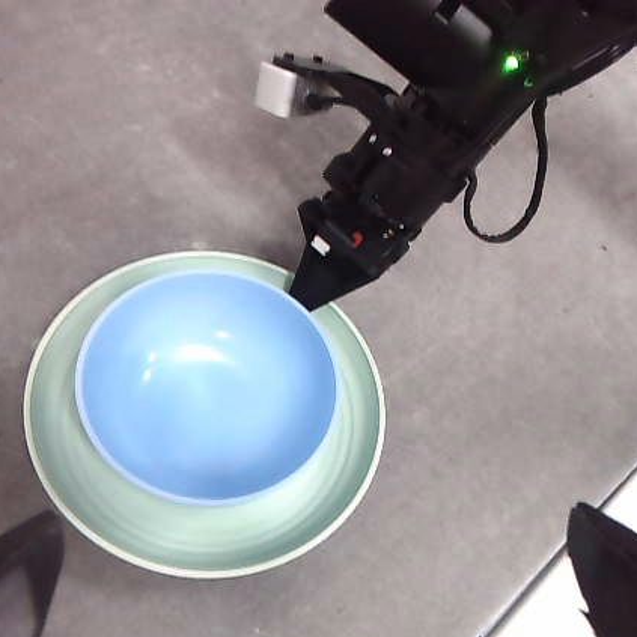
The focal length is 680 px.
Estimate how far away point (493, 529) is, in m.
0.413
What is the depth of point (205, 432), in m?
0.384
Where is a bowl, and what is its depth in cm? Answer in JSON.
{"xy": [208, 383], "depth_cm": 40.3}
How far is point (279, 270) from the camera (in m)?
0.407
